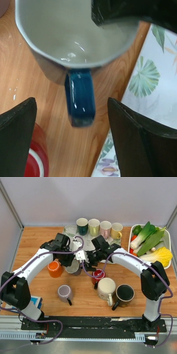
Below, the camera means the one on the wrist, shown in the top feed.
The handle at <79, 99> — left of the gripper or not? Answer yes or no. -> no
